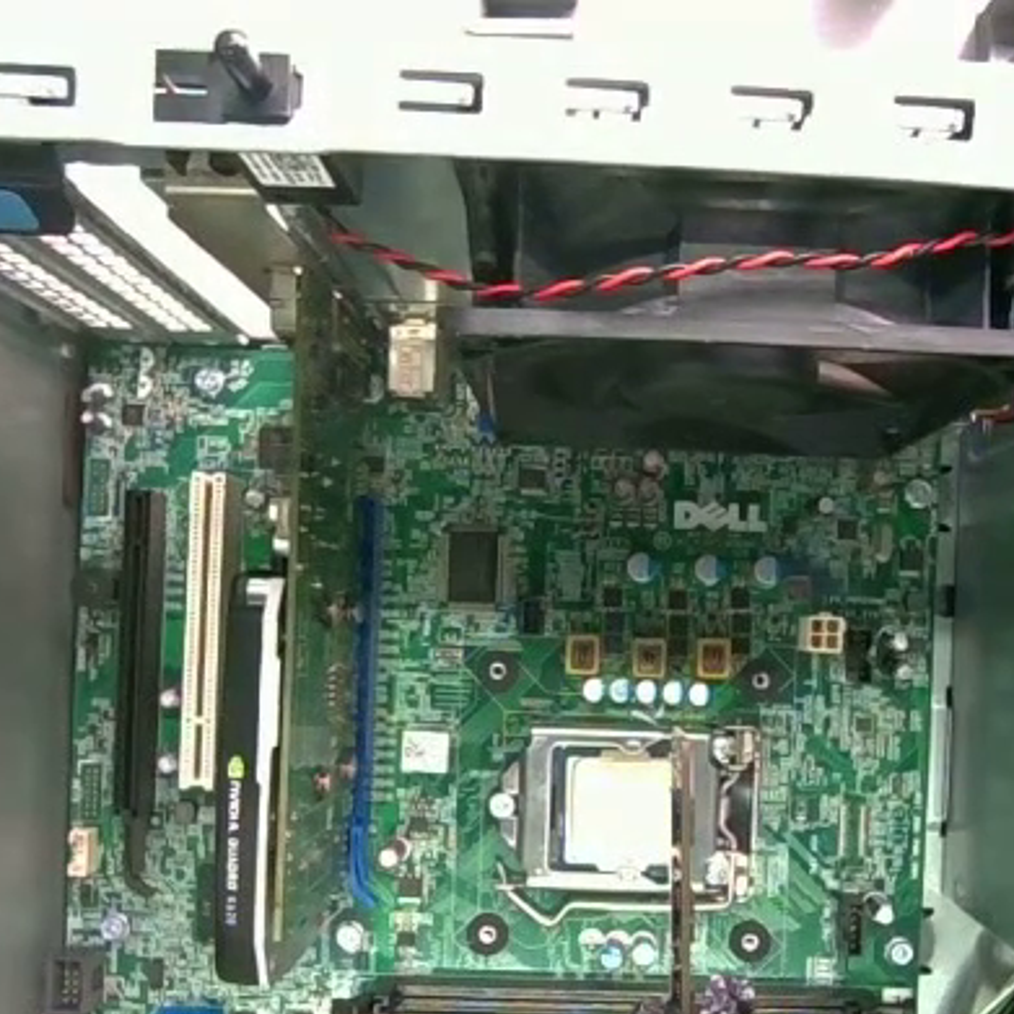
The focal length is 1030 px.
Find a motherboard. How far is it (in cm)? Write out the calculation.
Pixel: (418, 672)
Endpoints: (74, 741), (920, 796)
Size in the image = √((920 − 74)² + (796 − 741)²) = 848 px
Actual size ≈ 24.1 cm
Depth = focal length × actual size ÷ size in the image = 1030 × 24.1 ÷ 848 = 29.3 cm
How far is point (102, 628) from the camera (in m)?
0.287
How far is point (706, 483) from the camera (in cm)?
29.3
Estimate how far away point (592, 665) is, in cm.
28.6
